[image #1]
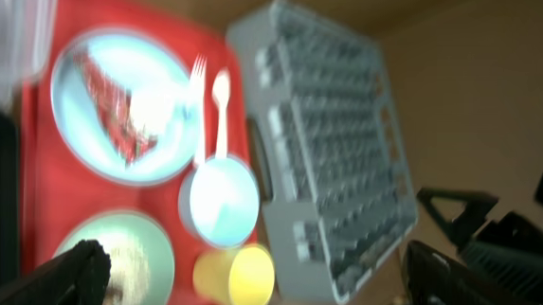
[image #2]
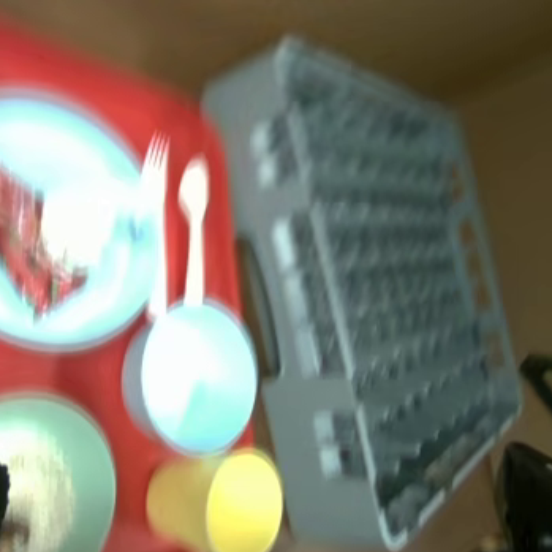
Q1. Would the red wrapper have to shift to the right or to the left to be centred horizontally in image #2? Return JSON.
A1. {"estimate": "right"}

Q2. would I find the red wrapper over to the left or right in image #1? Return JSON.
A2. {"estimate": "left"}

